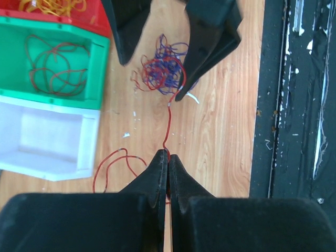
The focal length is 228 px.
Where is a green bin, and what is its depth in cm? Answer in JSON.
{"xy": [95, 74], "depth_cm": 37.5}
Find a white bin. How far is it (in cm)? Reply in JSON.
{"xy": [89, 138], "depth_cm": 39.0}
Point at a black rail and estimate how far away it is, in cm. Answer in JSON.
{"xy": [299, 105], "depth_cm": 37.3}
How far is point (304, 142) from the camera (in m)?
0.377
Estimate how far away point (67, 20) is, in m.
0.332
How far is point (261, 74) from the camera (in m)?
0.380
